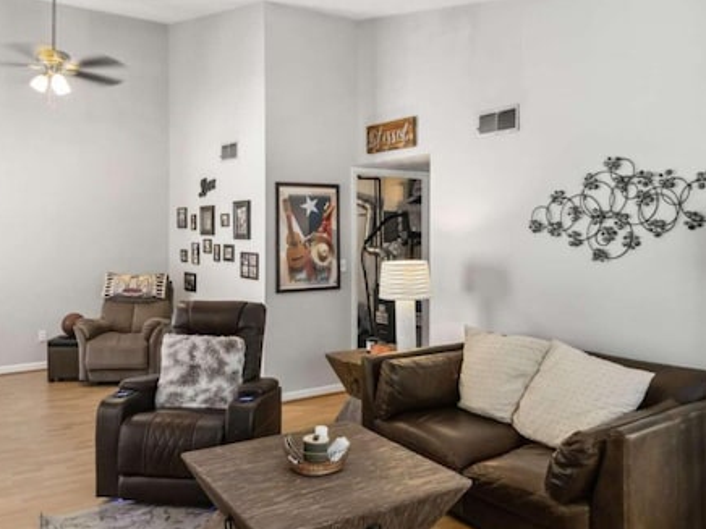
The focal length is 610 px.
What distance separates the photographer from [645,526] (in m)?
2.54

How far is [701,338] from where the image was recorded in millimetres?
3280

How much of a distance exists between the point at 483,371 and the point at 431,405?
0.36 meters

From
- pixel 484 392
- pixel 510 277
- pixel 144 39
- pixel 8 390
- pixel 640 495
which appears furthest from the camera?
pixel 144 39

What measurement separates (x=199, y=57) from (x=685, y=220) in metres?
4.70

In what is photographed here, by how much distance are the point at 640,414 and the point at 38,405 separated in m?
4.52

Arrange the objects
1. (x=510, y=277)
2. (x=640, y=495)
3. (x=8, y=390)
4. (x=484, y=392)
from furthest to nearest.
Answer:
(x=8, y=390) → (x=510, y=277) → (x=484, y=392) → (x=640, y=495)

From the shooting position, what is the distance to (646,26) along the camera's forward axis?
3426mm

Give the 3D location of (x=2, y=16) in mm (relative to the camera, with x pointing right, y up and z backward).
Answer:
(-3426, 2420, -5733)

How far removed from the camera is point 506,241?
14.0ft

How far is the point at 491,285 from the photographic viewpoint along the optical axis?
4.37m

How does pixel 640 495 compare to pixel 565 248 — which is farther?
pixel 565 248

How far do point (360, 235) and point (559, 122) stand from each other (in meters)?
2.80

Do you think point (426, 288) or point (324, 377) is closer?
point (426, 288)

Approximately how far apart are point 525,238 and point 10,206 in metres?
4.95

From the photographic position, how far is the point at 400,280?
4.36m

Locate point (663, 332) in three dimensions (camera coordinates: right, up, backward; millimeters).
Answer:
(1682, -366, -3424)

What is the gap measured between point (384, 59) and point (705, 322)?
3317 millimetres

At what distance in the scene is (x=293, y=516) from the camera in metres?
2.13

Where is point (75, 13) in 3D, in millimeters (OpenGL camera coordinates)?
(-2874, 2597, -6103)

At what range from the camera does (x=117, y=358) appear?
5.57 meters

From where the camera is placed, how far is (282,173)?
5.22 m

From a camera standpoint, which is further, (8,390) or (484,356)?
(8,390)
